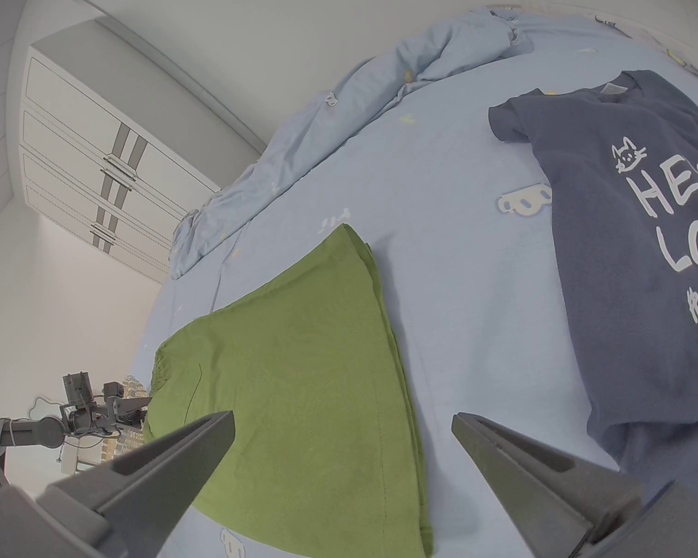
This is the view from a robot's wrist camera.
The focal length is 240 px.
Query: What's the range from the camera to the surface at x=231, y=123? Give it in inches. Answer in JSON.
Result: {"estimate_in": 51.0}
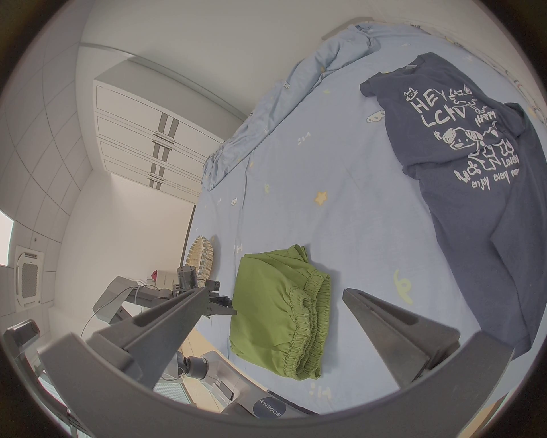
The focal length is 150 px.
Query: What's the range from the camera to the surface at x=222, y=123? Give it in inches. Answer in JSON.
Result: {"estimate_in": 51.4}
